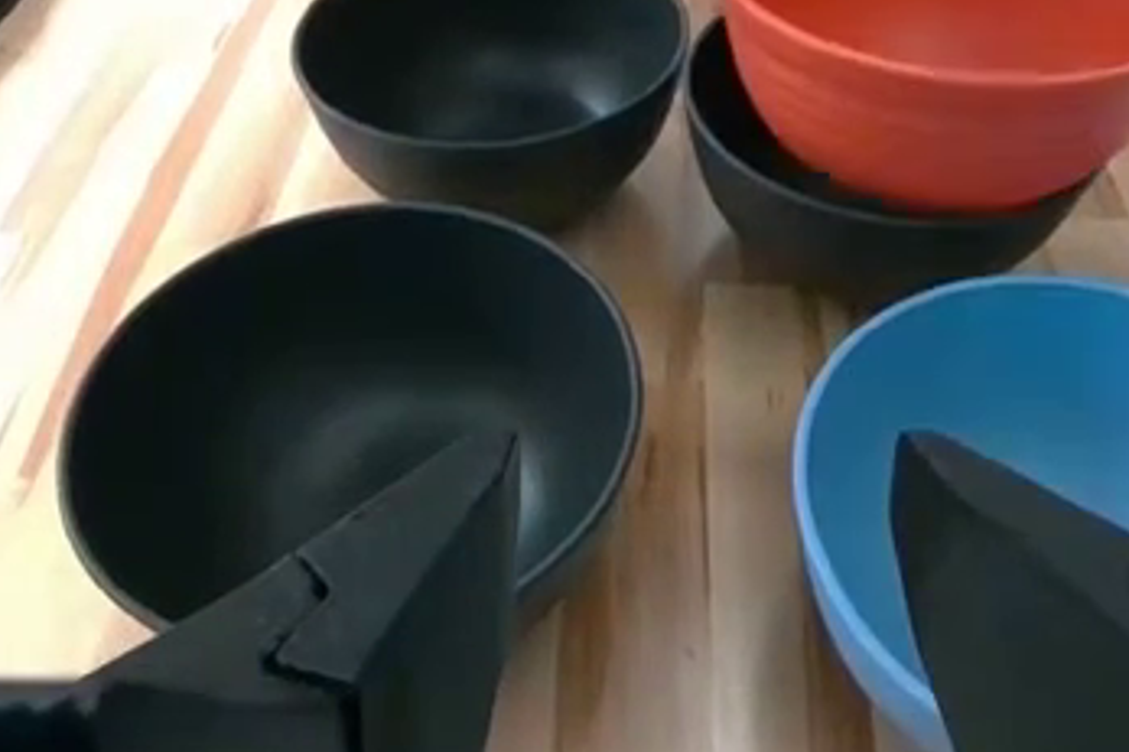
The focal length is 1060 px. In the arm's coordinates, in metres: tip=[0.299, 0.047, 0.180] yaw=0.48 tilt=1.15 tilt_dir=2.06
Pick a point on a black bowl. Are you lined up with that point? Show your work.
Black bowl: pixel (863, 196)
Going straight down, the gripper lands: below the picture
Error right in the picture ≈ 0.061 m
Error up in the picture ≈ 0.198 m
Picture right, in the arm's axes = (cos(yaw), sin(yaw)) = (cos(0.48), sin(0.48)) = (0.887, 0.462)
Picture up, in the arm's axes = (-sin(yaw), cos(yaw)) = (-0.462, 0.887)
Move = error right × picture right + error up × picture up = 0.061 × (0.887, 0.462) + 0.198 × (-0.462, 0.887) = (-0.037, 0.204) m
Goal = tip + move = (0.299, 0.047) + (-0.037, 0.204) = (0.262, 0.251) m
Length of the move = √((-0.037)² + 0.204²) = 0.207 m
Lined up (within 0.02 m)? 0.207 ≥ 0.02, so no
